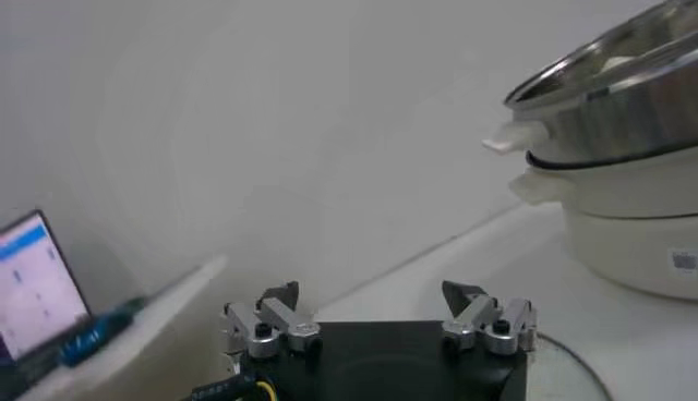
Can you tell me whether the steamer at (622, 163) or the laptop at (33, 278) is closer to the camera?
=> steamer
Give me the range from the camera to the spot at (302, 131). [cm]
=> 68.3
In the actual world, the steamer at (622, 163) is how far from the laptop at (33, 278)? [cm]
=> 97.3
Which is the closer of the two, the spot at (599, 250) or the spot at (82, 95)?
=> spot at (599, 250)
